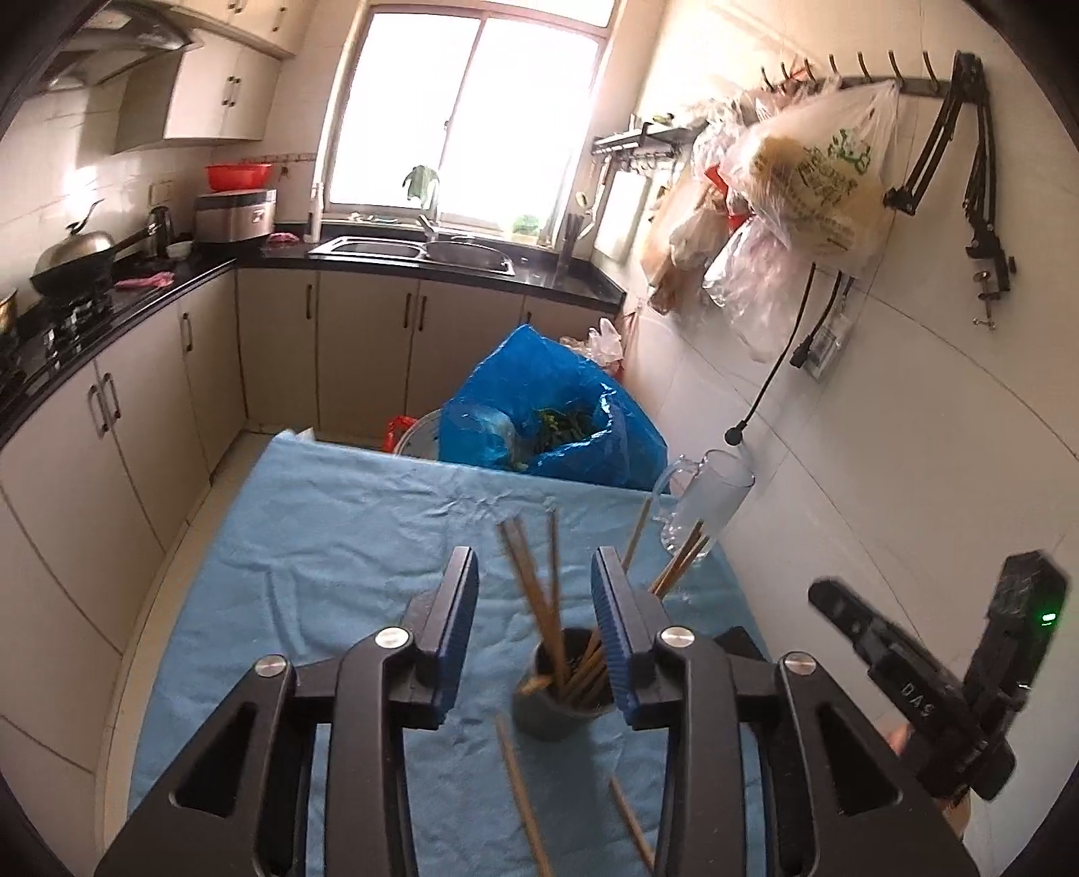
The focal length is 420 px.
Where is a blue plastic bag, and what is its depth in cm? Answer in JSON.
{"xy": [489, 428], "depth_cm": 80.3}
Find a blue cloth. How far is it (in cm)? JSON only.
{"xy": [328, 540], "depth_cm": 43.3}
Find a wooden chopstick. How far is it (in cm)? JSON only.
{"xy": [518, 786], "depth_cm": 27.2}
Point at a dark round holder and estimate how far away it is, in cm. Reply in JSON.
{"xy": [537, 714], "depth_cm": 29.0}
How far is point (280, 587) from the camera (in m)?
0.363
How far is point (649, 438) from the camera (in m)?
0.832
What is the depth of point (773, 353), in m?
0.625
